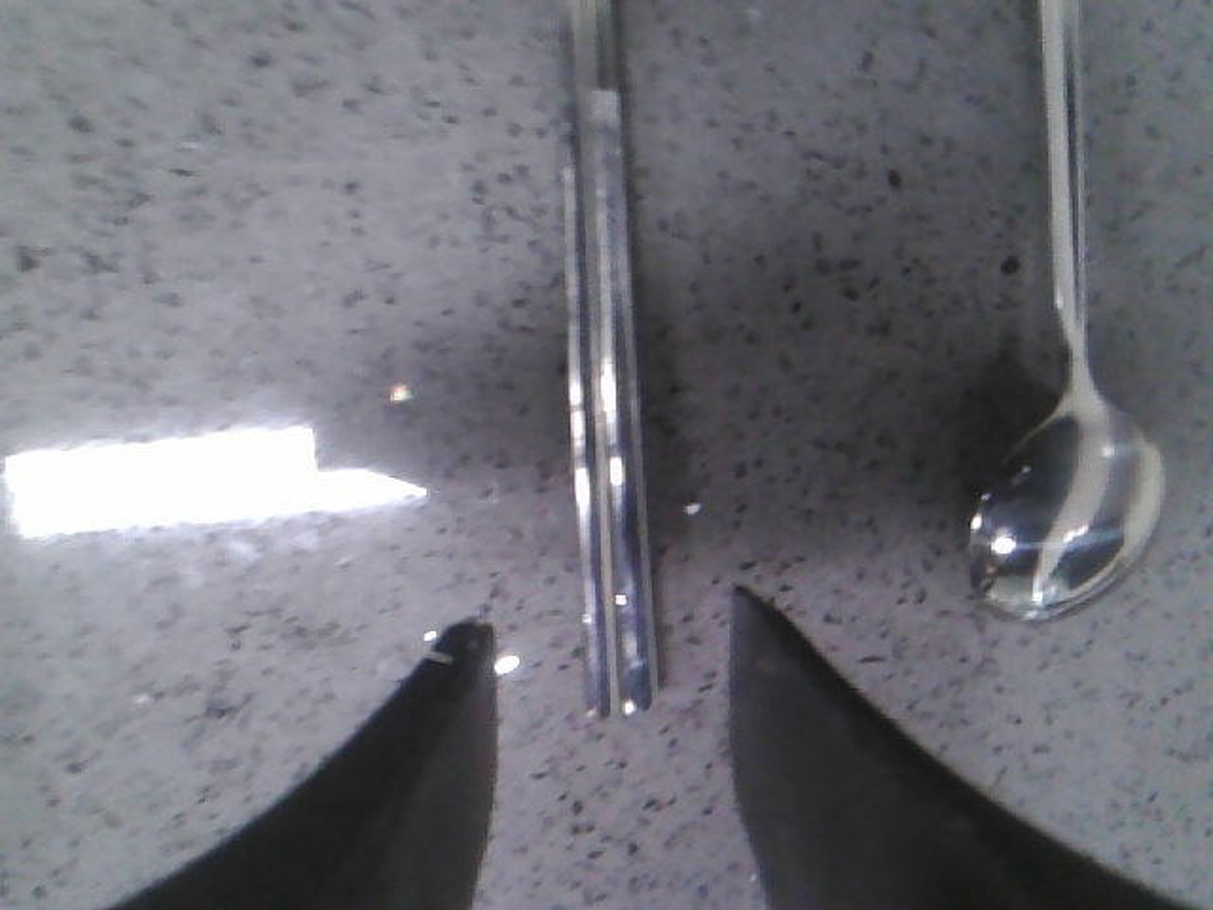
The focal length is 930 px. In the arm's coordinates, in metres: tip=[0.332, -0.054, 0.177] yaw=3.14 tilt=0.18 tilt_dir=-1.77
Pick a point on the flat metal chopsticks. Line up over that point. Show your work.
Flat metal chopsticks: at (611, 399)
Spot straight below the gripper: (608, 544)
Gap right in the image ≈ 0.001 m
Gap up in the image ≈ 0.028 m
Image right, in the arm's axes = (cos(yaw), sin(yaw)) = (cos(3.14), sin(3.14)) = (-1.000, 0.002)
Image up, in the arm's axes = (-sin(yaw), cos(yaw)) = (-0.002, -1.000)
Move = gap right × image right + gap up × image up = 0.001 × (-1.000, 0.002) + 0.028 × (-0.002, -1.000) = (-0.001, -0.028) m
Goal = tip + move = (0.332, -0.054) + (-0.001, -0.028) = (0.331, -0.082) m
Distance to move = √((-0.001)² + (-0.028)²) = 0.028 m
Lined up before the move (within 0.02 m)? 0.028 ≥ 0.02, so no
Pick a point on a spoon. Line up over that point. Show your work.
Spoon: at (1066, 497)
Spot straight below the gripper: (608, 544)
Gap right in the image ≈ 0.084 m
Gap up in the image ≈ 0.008 m
Image right, in the arm's axes = (cos(yaw), sin(yaw)) = (cos(3.14), sin(3.14)) = (-1.000, 0.002)
Image up, in the arm's axes = (-sin(yaw), cos(yaw)) = (-0.002, -1.000)
Move = gap right × image right + gap up × image up = 0.084 × (-1.000, 0.002) + 0.008 × (-0.002, -1.000) = (-0.084, -0.008) m
Goal = tip + move = (0.332, -0.054) + (-0.084, -0.008) = (0.248, -0.062) m
Distance to move = √((-0.084)² + (-0.008)²) = 0.084 m
Lined up before the move (within 0.02 m)? 0.084 ≥ 0.02, so no
